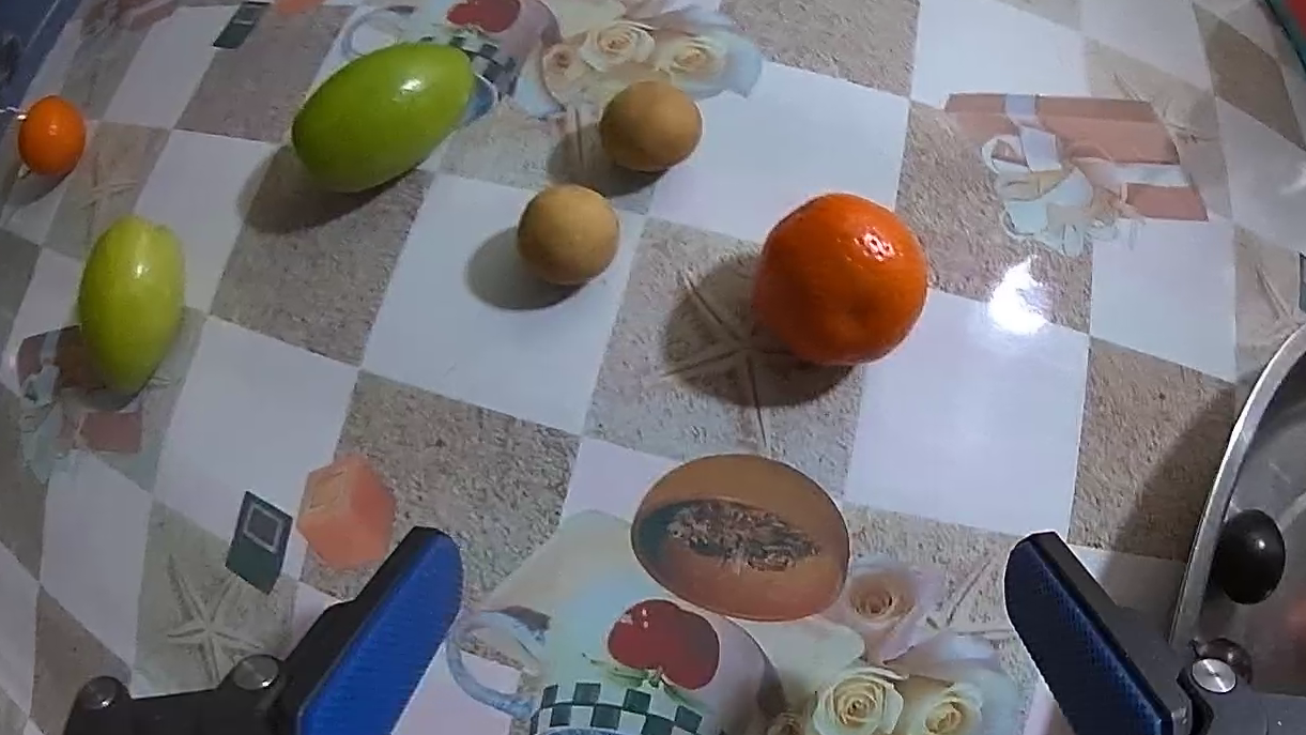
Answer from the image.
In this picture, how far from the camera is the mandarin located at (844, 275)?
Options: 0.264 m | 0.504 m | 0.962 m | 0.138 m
0.138 m
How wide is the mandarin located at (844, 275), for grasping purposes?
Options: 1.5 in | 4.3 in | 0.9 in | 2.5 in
1.5 in
